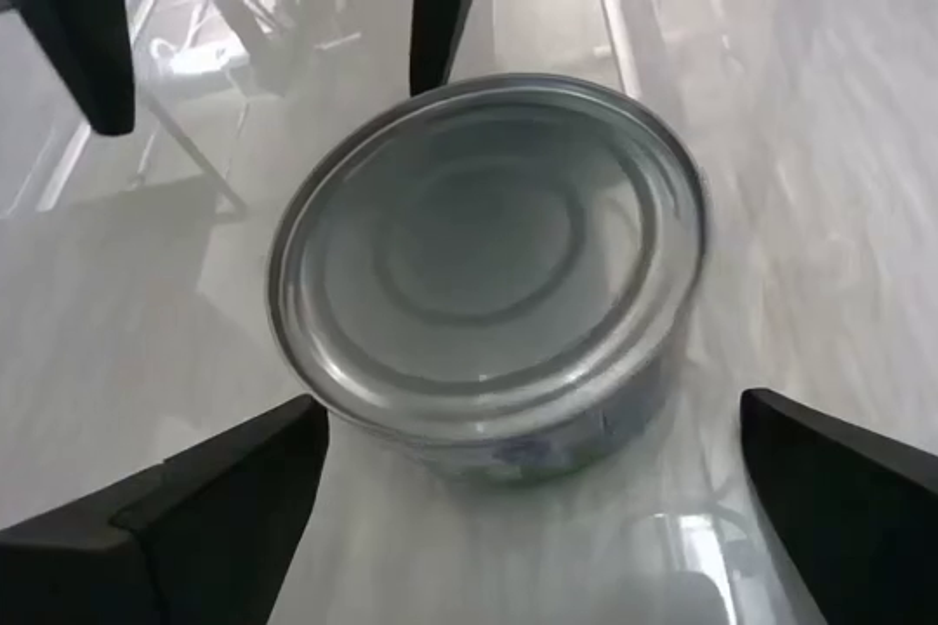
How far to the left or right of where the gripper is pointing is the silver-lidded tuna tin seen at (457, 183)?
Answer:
Left by 1.5 cm.
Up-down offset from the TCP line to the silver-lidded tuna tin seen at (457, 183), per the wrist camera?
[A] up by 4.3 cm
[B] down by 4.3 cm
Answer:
[A]
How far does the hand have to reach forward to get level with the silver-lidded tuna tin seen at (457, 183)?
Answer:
1.1 cm.
